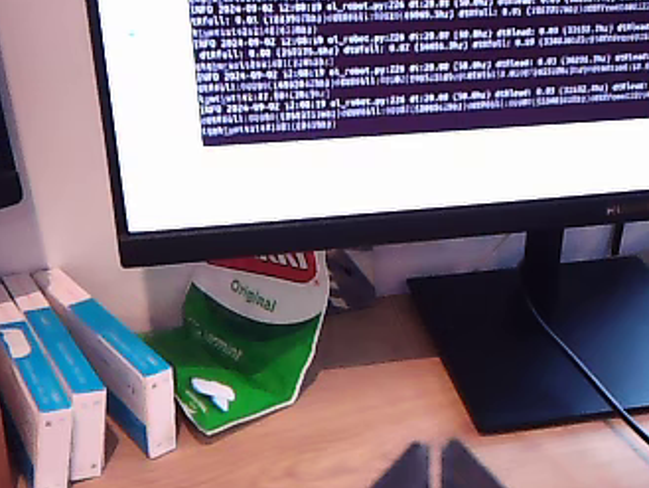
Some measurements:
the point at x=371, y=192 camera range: 46.4 centimetres
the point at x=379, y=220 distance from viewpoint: 47.1 centimetres
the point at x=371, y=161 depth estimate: 45.9 centimetres
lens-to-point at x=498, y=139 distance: 46.4 centimetres
